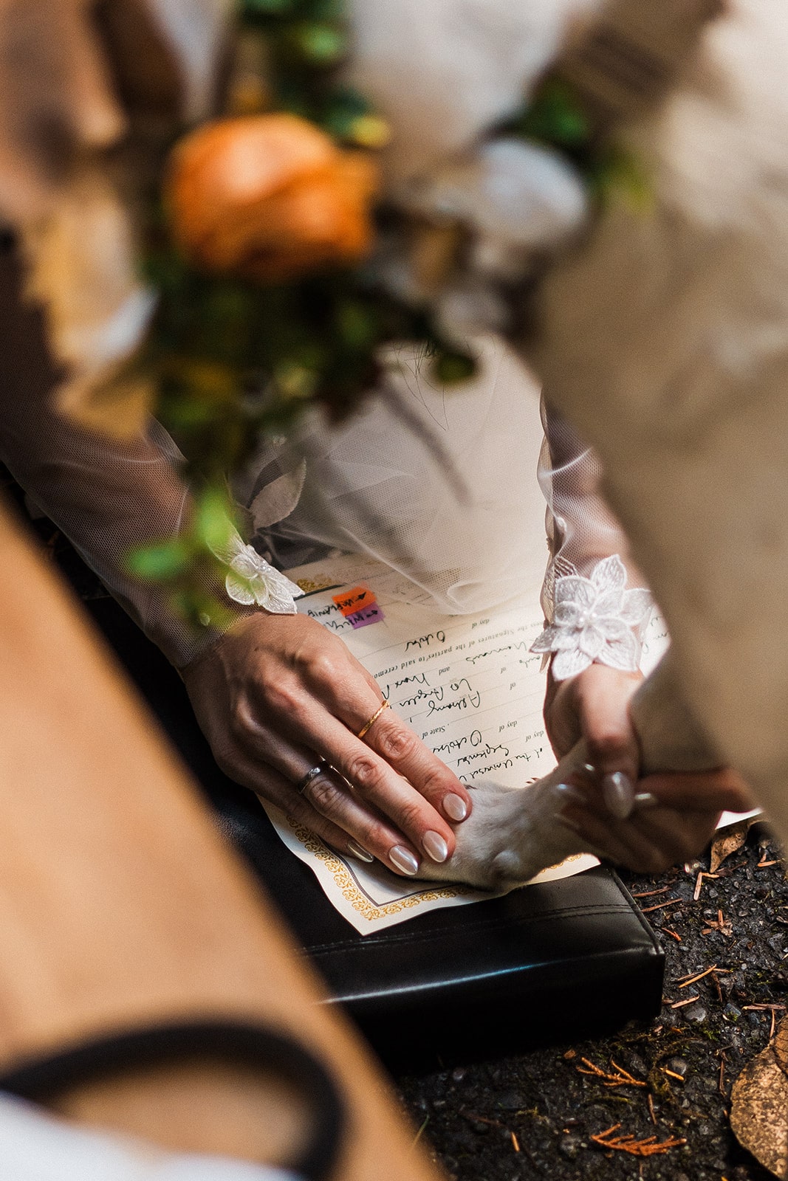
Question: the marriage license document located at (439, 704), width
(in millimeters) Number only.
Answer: 214

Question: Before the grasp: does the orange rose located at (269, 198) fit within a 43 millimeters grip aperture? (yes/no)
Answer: No

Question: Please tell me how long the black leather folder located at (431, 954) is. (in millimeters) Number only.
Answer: 355

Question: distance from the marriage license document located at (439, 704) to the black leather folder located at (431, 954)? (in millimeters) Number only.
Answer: 162

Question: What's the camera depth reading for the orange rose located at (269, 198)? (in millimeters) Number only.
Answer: 432

